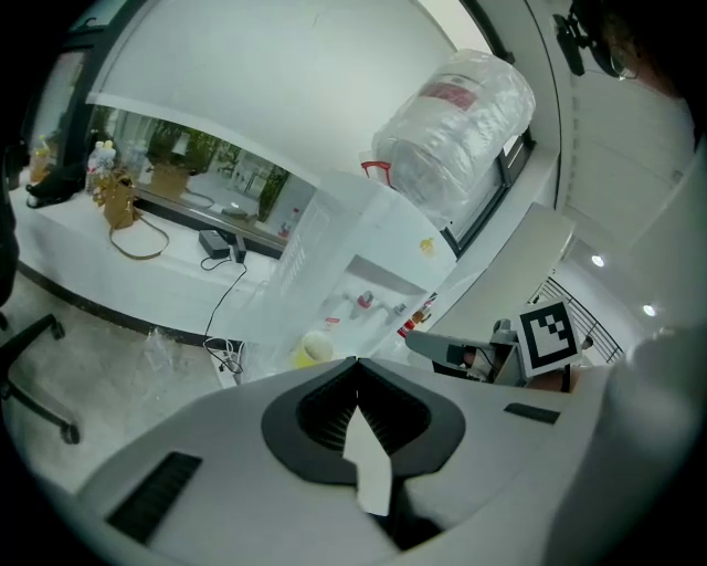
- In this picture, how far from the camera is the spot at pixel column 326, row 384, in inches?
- 3.0 inches
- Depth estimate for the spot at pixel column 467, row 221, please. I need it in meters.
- 1.292 meters
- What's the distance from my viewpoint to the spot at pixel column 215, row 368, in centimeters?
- 52.7 centimeters
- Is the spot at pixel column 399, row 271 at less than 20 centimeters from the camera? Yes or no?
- no
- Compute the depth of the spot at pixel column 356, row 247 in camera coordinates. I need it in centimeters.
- 23.0 centimeters
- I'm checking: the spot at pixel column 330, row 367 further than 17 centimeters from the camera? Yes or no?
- no
